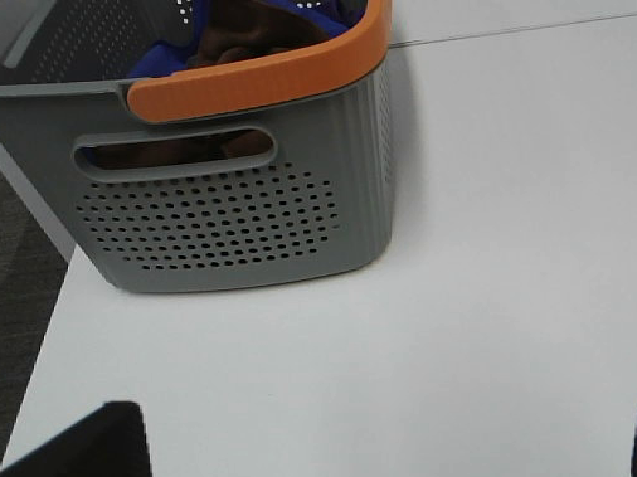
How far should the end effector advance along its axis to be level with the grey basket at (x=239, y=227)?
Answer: about 30.7 centimeters
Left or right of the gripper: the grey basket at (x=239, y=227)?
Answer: left
